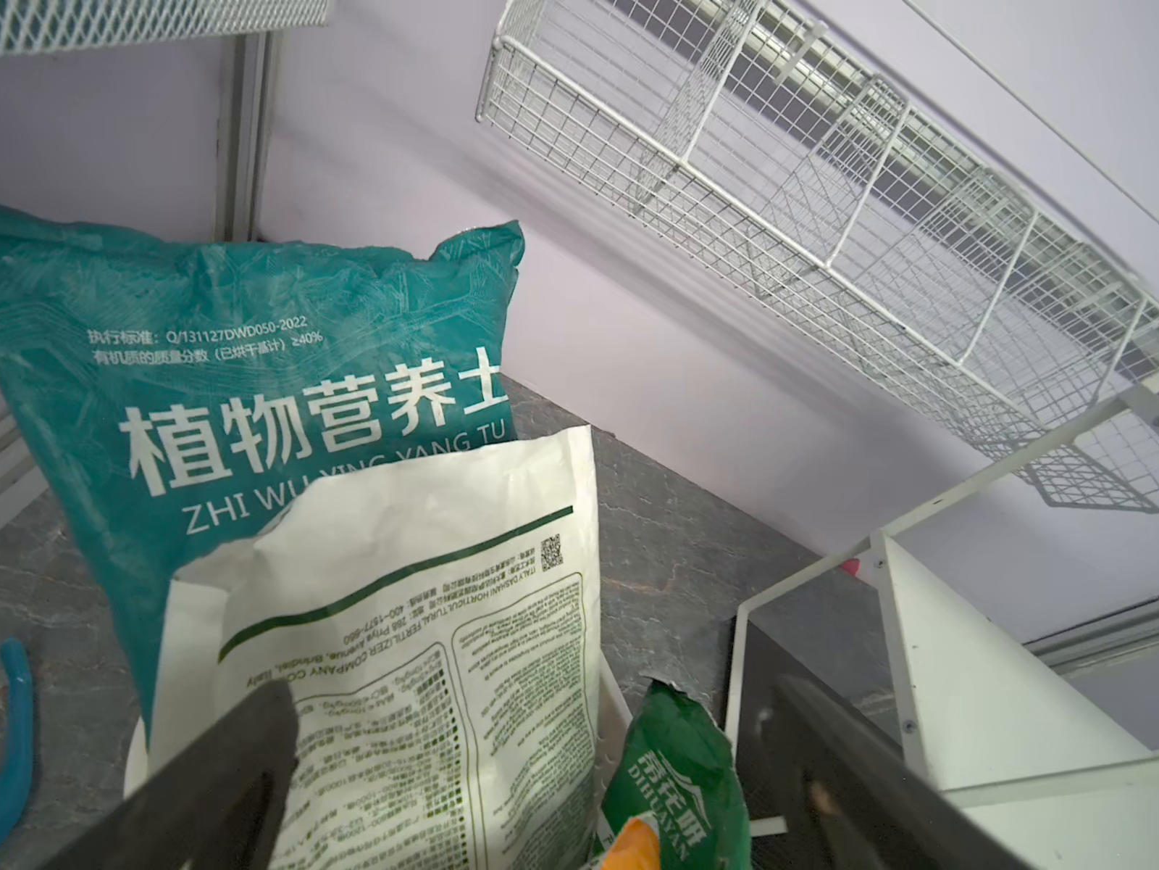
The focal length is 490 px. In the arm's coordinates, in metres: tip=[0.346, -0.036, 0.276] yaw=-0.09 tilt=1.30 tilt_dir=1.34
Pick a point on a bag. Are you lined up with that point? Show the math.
Bag: at (203, 375)
Going straight down, the gripper lands at: (368, 819)
Error right in the image ≈ -0.103 m
Error up in the image ≈ 0.112 m
Image right, in the arm's axes = (cos(yaw), sin(yaw)) = (cos(-0.09), sin(-0.09)) = (0.996, -0.090)
Image up, in the arm's axes = (-sin(yaw), cos(yaw)) = (0.090, 0.996)
Move = error right × image right + error up × image up = -0.103 × (0.996, -0.090) + 0.112 × (0.090, 0.996) = (-0.093, 0.121) m
New position = tip + move = (0.346, -0.036) + (-0.093, 0.121) = (0.253, 0.085) m
Distance to move = √((-0.093)² + 0.121²) = 0.153 m
Lined up (within 0.02 m)? 0.153 ≥ 0.02, so no
